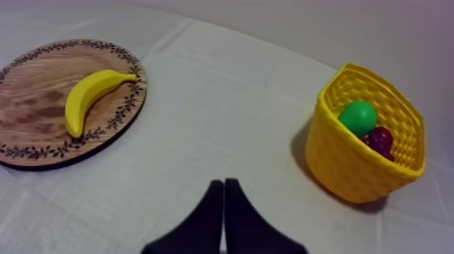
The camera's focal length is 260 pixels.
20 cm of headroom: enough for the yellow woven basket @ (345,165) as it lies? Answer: yes
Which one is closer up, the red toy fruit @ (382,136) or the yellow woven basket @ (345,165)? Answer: In the depth comparison of the red toy fruit @ (382,136) and the yellow woven basket @ (345,165), the closer one is the yellow woven basket.
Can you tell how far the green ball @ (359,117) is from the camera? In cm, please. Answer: Along the camera's viewing axis, the green ball @ (359,117) is 40.6 cm out.
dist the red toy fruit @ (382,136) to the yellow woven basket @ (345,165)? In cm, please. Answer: The vector from the red toy fruit @ (382,136) to the yellow woven basket @ (345,165) has a length of 16.2 cm.
